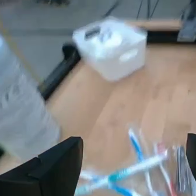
How far away from the viewer does the toiletries at (144, 170) sit, in cm? Answer in a sentence.
Answer:
The photo places the toiletries at (144, 170) at a depth of 29.4 cm.
On which side, left or right, of the fingers is the toiletries at (144, 170)? Answer in a sentence.
Answer:
To center on the toiletries at (144, 170), the arm must translate right.
